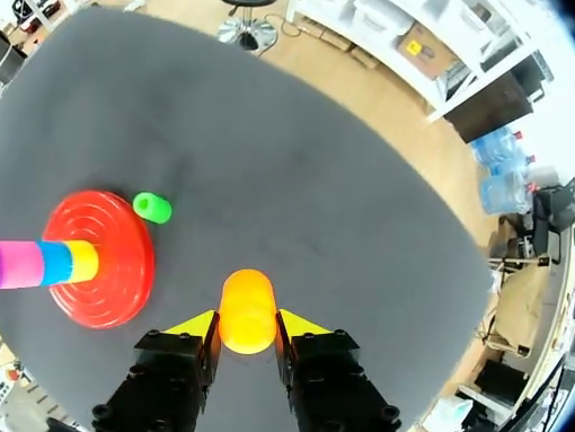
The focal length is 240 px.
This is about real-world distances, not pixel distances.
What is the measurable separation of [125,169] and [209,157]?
108 mm

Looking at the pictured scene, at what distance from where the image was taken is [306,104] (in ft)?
0.95

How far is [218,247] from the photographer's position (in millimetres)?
252

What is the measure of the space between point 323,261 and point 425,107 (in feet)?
5.00

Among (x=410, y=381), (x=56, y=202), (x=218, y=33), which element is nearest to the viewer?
(x=56, y=202)

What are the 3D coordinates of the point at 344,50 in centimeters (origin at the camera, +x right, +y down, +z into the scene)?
(38.4, -101.4, 117.9)

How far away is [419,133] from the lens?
1220mm

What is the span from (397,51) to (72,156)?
158.6cm

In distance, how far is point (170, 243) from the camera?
0.796 feet

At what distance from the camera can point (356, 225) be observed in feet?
0.93

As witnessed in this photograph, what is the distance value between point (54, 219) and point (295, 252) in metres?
0.31

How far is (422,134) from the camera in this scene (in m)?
1.22

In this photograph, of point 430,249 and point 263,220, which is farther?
point 430,249

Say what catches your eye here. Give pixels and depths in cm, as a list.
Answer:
- orange cylinder [247, 308]: 9.8 cm
- green cylinder [152, 206]: 19.6 cm

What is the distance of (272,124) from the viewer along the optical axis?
0.28m

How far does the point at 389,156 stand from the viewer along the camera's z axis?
0.30 m

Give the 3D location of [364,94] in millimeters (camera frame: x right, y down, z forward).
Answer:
(457, -689, 1184)

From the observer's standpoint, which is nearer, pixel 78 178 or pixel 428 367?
pixel 78 178
